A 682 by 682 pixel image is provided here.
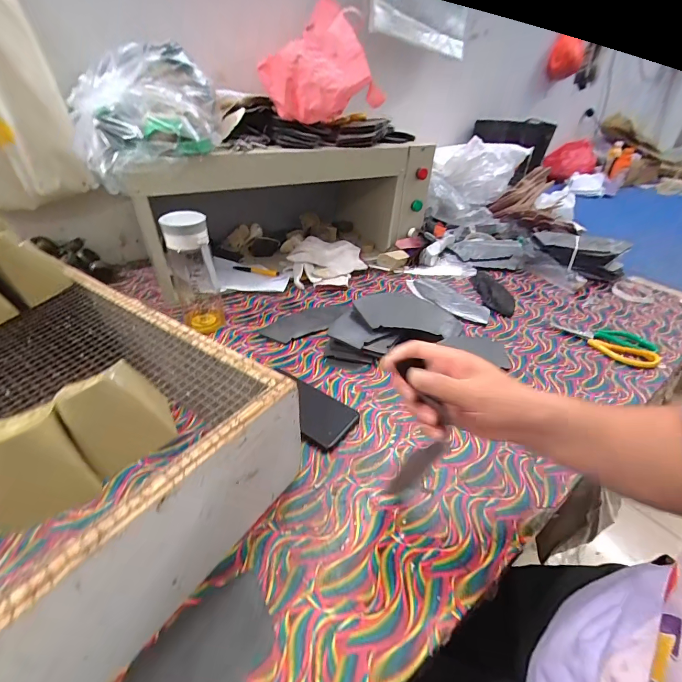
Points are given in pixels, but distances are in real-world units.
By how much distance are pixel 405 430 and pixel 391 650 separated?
237mm

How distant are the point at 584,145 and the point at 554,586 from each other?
7.455 ft

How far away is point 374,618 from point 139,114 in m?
0.757

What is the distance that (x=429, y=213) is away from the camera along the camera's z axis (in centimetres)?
104.9

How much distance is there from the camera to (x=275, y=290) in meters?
0.778

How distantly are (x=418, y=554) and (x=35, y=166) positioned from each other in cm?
91.2

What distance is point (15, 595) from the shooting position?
19.2 cm

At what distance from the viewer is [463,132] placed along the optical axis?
205.3cm

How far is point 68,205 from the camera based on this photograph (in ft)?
2.393

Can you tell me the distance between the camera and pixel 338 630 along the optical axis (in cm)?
30.0

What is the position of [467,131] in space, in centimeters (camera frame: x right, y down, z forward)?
(72.8, -120.4, 199.7)

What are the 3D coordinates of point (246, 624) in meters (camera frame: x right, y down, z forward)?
(-0.083, 0.251, 0.307)

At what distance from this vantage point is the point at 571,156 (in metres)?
1.848

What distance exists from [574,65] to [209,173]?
6.307ft

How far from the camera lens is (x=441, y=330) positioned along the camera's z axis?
2.122ft

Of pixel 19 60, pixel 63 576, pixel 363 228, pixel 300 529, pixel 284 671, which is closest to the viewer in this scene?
pixel 63 576

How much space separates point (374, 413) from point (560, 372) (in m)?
0.347

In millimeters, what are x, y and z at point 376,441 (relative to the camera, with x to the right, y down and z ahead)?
(47, 134, 464)

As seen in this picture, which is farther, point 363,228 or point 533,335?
point 363,228

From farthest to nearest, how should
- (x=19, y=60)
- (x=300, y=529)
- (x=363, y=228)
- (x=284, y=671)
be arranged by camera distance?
(x=363, y=228)
(x=19, y=60)
(x=300, y=529)
(x=284, y=671)

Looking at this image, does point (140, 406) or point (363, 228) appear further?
point (363, 228)

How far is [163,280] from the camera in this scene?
0.727 m

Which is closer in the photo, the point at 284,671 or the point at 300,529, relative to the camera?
the point at 284,671
